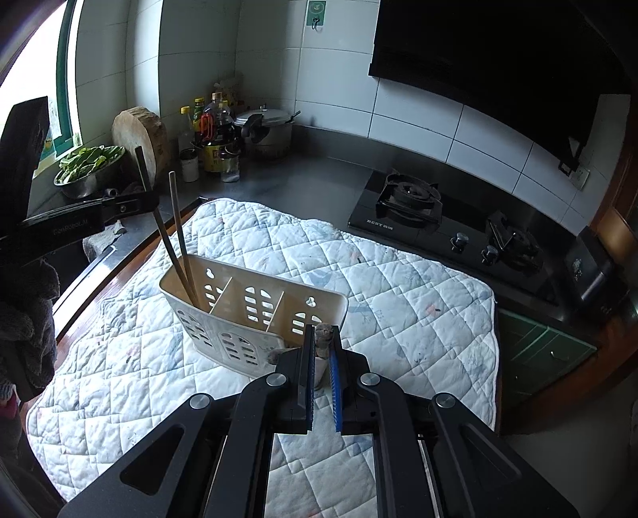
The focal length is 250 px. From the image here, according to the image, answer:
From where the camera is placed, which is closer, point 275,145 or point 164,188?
point 164,188

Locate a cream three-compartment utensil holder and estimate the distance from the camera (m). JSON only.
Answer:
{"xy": [255, 315], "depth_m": 0.300}

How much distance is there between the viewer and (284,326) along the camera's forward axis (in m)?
0.284

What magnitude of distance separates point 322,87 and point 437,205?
0.642 meters

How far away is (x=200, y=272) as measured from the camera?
10.44 inches

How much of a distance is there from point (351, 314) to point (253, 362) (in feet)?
0.613

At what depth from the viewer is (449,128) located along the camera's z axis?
2.345 feet

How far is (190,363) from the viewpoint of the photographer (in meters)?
0.302

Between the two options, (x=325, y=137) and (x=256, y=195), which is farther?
(x=325, y=137)

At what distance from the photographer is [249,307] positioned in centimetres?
29.1

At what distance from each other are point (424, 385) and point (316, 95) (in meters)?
1.023

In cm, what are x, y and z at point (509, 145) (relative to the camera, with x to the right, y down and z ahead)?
(73.8, -48.6, 63.4)

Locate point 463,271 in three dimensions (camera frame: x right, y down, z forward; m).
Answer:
(0.377, -0.001, 0.557)

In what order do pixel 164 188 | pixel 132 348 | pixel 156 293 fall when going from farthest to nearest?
pixel 164 188 > pixel 156 293 > pixel 132 348

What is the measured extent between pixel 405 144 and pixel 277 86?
590 millimetres

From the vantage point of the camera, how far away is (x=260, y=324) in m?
0.311

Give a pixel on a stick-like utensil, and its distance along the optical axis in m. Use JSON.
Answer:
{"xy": [324, 333], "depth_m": 0.126}

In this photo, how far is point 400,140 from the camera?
82.5 cm

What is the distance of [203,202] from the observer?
25.82 inches

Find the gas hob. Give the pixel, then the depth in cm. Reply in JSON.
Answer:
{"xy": [451, 223], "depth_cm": 70.9}

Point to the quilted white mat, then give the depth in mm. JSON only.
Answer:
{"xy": [399, 295], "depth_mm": 438}
